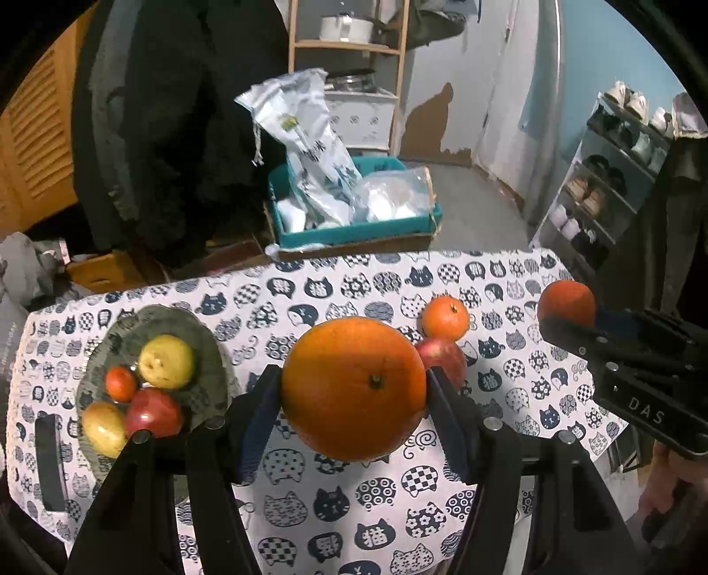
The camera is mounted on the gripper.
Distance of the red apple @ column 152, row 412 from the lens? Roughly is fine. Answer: Its depth is about 19cm.
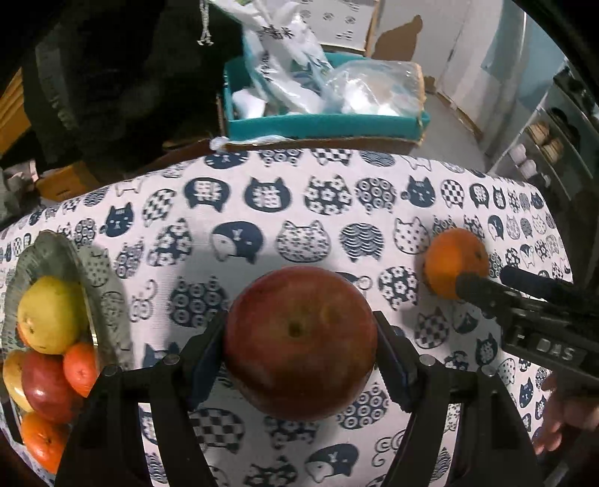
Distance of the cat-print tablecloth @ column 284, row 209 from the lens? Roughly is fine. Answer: Its depth is about 18cm.
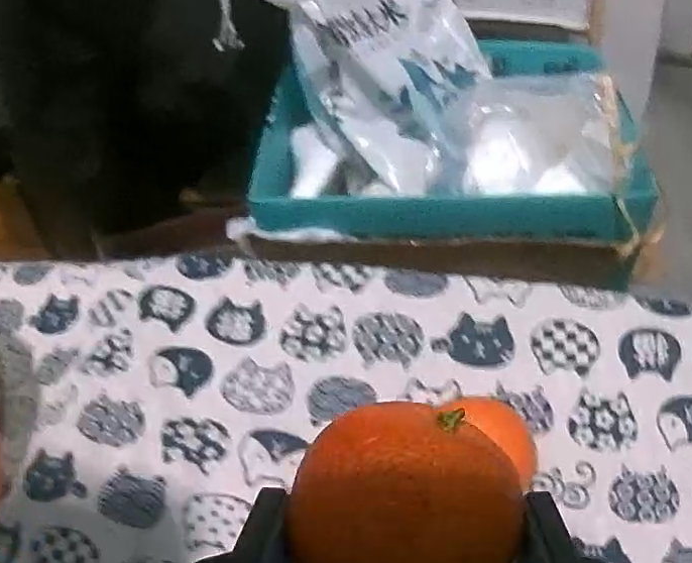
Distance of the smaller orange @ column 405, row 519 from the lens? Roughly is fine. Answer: Its depth is about 10cm.
